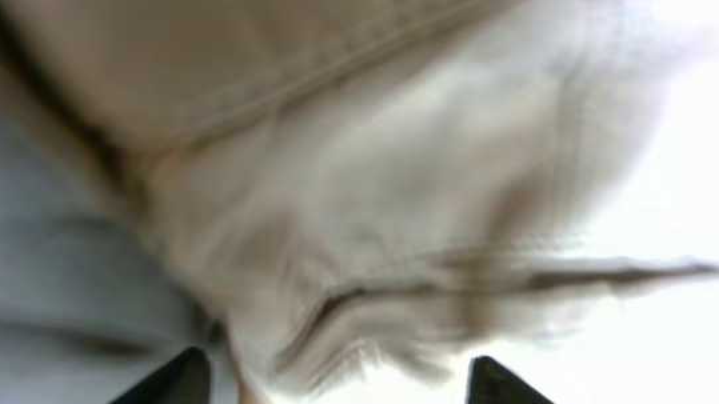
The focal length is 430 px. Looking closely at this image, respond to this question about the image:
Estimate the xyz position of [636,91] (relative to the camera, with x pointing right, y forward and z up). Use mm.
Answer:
(49, 78, 19)

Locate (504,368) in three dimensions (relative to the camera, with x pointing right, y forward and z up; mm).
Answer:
(28, 82, -32)

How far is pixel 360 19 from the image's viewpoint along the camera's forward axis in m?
0.071

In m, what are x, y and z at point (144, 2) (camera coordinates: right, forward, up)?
(-0.031, 0.061, 0.028)

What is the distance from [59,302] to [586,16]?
0.110 m

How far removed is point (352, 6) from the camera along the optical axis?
0.070m

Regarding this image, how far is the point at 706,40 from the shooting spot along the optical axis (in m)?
0.072

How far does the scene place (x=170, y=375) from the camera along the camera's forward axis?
7.5 centimetres

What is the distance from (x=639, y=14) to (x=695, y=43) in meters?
0.011

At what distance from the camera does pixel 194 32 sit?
0.066m

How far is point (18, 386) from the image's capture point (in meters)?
0.098

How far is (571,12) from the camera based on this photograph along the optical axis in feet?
0.232

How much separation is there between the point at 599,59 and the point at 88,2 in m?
0.079

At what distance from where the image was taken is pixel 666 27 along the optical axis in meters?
0.070

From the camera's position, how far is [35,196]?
0.073 m
